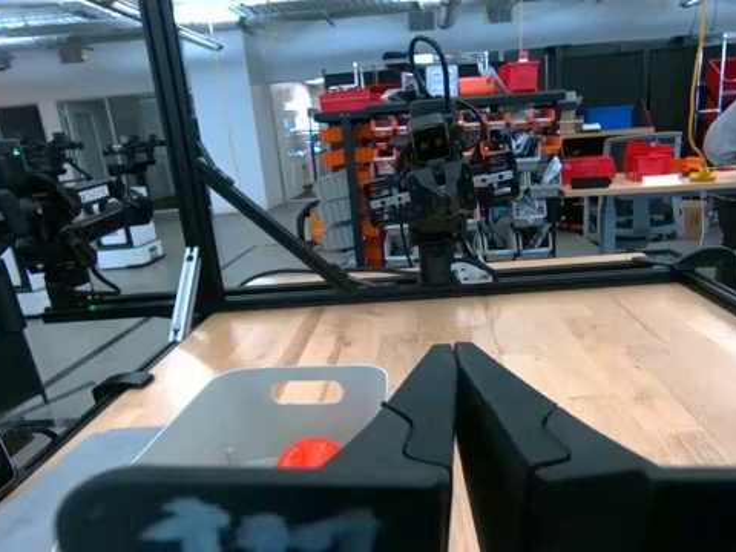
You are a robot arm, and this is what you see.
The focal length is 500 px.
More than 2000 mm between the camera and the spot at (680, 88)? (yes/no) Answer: yes
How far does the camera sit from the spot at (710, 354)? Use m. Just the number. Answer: 0.501
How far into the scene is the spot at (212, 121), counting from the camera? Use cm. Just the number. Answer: 494.8
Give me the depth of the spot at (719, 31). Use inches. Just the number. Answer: 164.9
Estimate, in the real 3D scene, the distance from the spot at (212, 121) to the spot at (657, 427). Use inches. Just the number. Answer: 202.5
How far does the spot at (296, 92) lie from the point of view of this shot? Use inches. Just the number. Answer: 195.6
